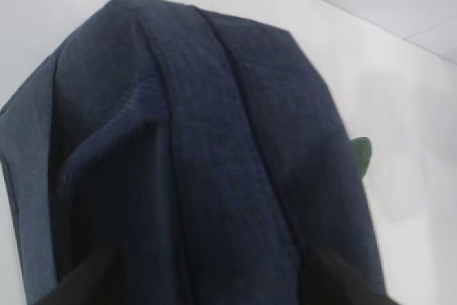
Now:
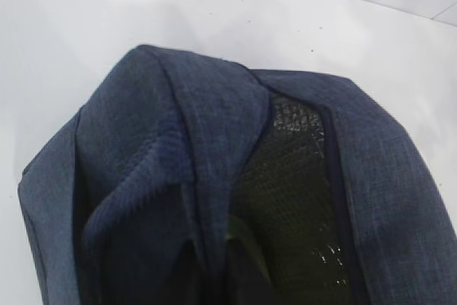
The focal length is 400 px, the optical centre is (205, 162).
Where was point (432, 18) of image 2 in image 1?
[407, 38]
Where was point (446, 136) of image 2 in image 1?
[403, 151]
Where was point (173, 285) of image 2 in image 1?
on the gripper
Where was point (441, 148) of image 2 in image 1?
[399, 161]
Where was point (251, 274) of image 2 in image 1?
on the gripper
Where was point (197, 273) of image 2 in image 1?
on the gripper
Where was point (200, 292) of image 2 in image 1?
on the gripper
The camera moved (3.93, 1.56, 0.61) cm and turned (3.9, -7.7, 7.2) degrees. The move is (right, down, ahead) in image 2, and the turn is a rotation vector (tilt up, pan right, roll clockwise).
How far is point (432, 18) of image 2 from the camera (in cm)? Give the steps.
Match in image 1: (407, 38)
Lens distortion: small
Corrected for the turn = (407, 38) rotated by (-3.9, 7.7, -7.2) degrees = (457, 30)
Shift in x = 457 - 432 = 25 px
Pixels from centre = 457 - 205 = 252 px
Depth = (focal length * move right - pixels from centre * move ahead) / shift = (400 * 3.93 - 252 * 0.61) / 25 = (1572 - 153.72) / 25 = 1418.28 / 25 = 56.7 cm
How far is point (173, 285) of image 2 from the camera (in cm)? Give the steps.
Match in image 1: it moves with the camera, so can't triangulate
Depth by eye ≈ 9.0 cm
